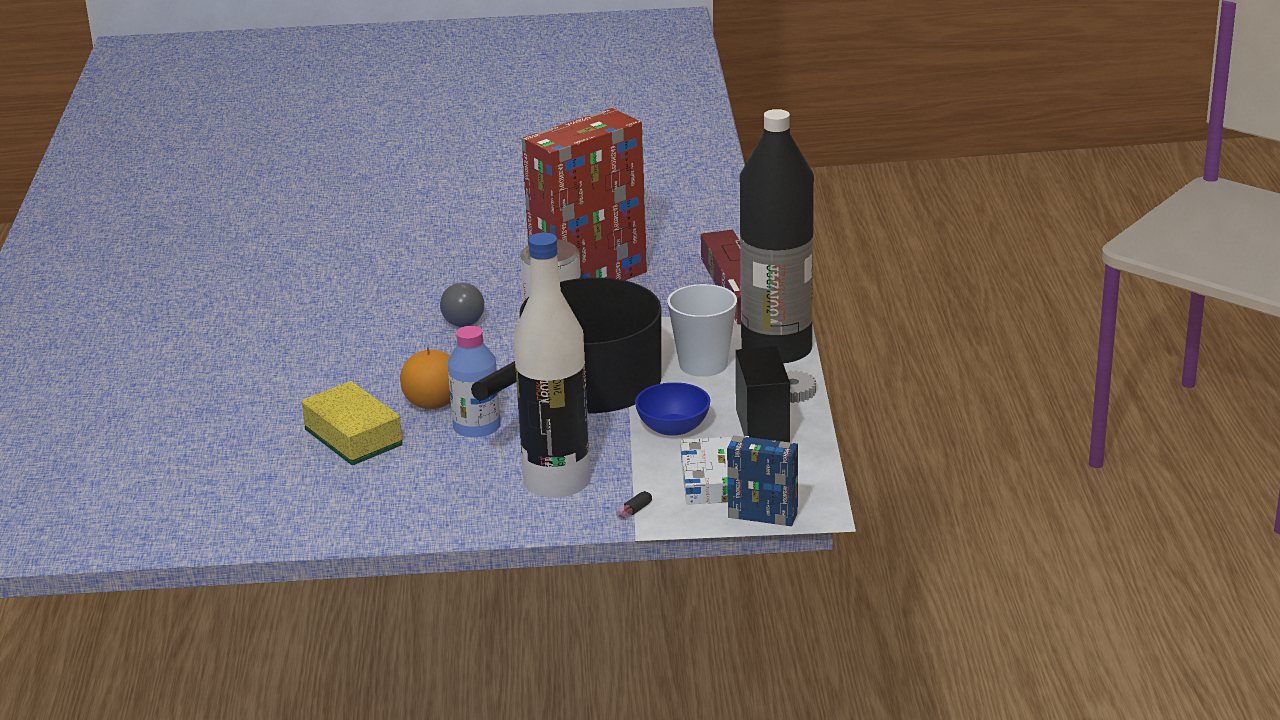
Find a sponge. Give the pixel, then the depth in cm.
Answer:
(352, 422), 246.9 cm

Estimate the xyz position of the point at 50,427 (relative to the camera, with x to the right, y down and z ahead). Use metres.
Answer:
(-0.701, 0.080, 2.561)

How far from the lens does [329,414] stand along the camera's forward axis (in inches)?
97.89

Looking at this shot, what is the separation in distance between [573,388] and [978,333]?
2.41 m

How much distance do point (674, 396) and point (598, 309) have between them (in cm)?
18.9

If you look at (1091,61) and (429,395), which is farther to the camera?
(1091,61)

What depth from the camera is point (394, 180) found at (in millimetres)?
3146

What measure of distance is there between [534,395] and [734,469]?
9.08 inches

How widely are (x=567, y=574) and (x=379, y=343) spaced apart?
124.5cm

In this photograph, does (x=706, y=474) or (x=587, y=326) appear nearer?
(x=706, y=474)

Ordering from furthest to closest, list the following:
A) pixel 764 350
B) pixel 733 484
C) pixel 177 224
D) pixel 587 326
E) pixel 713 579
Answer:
pixel 713 579, pixel 177 224, pixel 587 326, pixel 764 350, pixel 733 484

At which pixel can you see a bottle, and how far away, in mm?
(777, 243), 2558 mm

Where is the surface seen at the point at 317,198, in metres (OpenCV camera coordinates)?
(-0.464, -0.232, 3.100)

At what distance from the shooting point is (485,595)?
3827 millimetres

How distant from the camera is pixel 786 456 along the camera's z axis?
2.29m

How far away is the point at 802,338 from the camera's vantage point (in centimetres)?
263.4

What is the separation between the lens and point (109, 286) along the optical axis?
2878mm

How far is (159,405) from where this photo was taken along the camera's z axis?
2.60 meters

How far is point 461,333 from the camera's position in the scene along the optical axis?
8.106 ft
